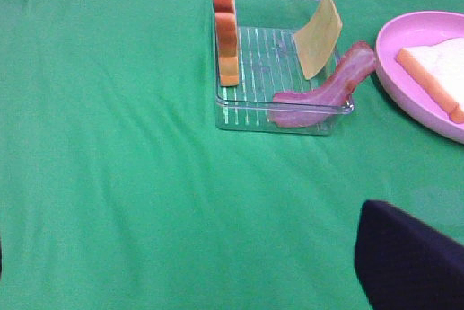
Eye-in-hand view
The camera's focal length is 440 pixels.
Say how far the tool tip is from the bacon at 357,63. I need it in cm. Use a full sentence.
The gap from the gripper tips to the bacon at 357,63 is around 36.5 cm.
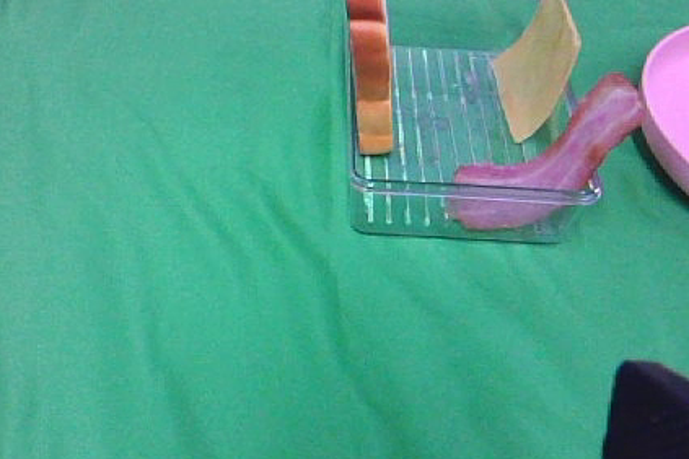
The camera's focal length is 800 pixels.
Say how far the tool tip is from the bacon at 613,109. I need it in cm. Use a full sentence.
The gap from the gripper tips to the bacon at 613,109 is around 36.4 cm.
